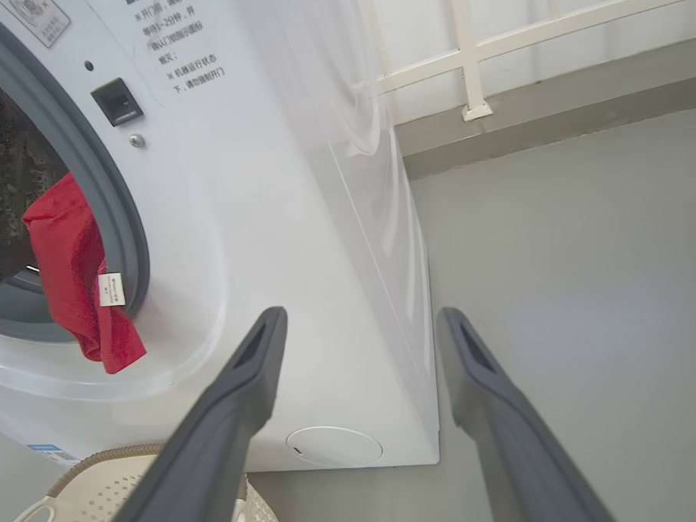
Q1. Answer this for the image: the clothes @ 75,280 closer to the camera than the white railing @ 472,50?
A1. Yes

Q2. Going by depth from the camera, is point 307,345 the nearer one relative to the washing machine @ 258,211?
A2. No

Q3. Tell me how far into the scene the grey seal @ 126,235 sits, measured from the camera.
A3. ~24.6 centimeters

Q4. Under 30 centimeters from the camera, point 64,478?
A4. No

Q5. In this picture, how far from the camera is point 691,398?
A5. ~36.7 centimeters

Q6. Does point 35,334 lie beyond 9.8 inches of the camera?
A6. Yes

